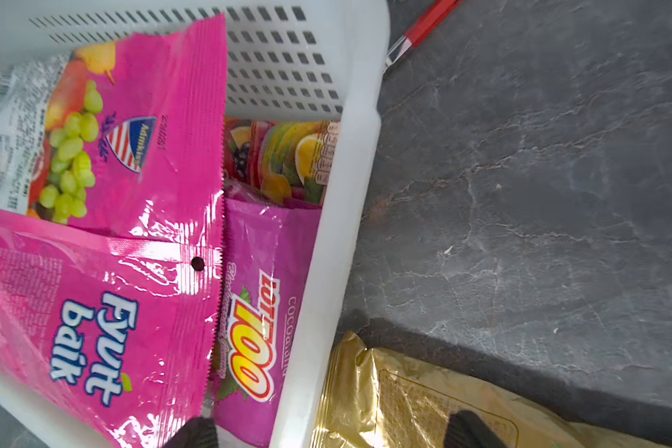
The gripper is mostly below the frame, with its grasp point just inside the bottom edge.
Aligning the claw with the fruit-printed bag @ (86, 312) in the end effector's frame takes 13.6cm left and 2.1cm down.
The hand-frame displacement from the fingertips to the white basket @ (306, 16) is 1.3cm left, 11.2cm up and 13.0cm forward.
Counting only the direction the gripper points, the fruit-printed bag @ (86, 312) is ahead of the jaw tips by 8.6cm.
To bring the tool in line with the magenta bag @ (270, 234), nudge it left.
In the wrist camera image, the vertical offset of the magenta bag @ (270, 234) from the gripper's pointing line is 2.2cm up.
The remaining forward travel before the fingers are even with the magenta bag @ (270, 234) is 8.9cm.
